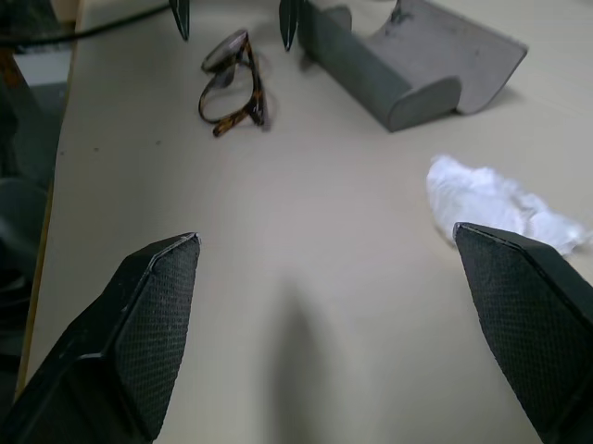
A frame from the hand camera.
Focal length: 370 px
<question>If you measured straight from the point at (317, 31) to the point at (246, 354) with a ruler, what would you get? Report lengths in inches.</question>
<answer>10.3</answer>
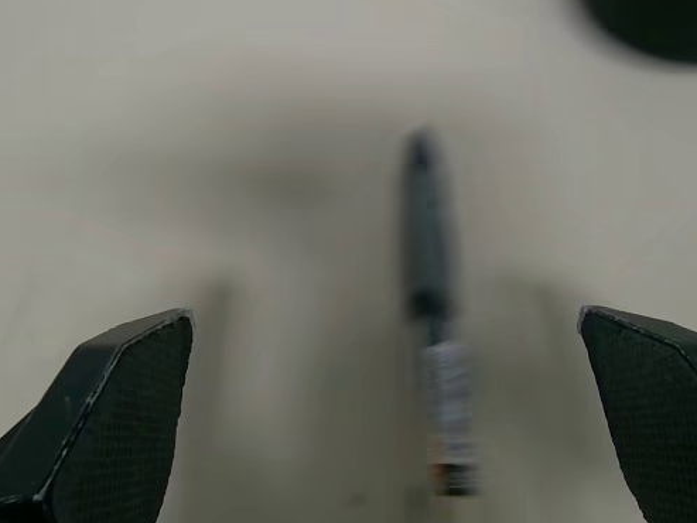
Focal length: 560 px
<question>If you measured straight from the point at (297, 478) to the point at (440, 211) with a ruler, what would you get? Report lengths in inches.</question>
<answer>2.8</answer>
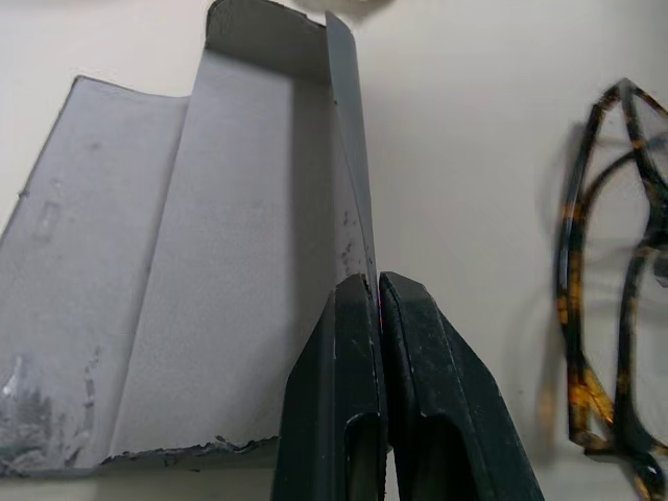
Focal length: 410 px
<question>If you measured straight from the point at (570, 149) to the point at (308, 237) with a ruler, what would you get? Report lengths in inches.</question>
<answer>4.0</answer>
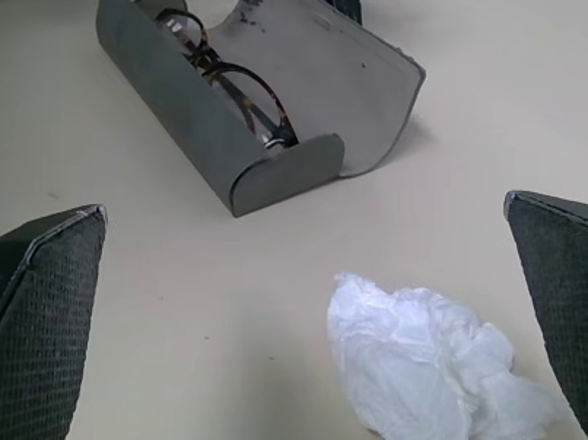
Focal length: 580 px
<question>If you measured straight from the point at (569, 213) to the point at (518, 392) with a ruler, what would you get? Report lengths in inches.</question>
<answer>4.7</answer>
